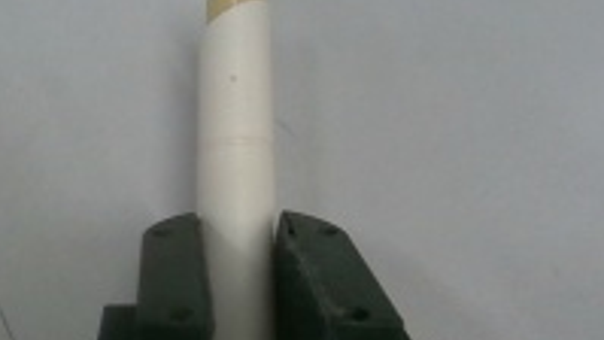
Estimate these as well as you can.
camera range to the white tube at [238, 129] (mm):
95
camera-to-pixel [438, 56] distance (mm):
138
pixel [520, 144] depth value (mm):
134
